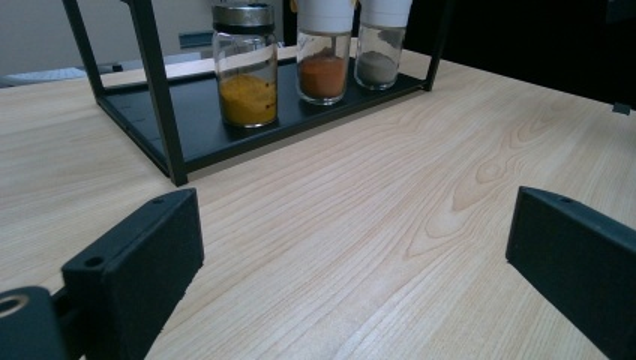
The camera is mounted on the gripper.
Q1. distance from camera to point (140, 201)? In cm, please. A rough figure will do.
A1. ~24 centimetres.

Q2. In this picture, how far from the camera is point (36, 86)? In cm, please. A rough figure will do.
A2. ~40 centimetres.

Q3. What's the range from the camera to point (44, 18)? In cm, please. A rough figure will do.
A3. ~122 centimetres.

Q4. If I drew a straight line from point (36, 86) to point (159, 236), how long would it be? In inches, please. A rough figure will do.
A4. ~19 inches.

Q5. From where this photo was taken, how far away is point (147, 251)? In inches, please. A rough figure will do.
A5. ~3 inches.

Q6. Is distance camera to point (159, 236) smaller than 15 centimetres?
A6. Yes.

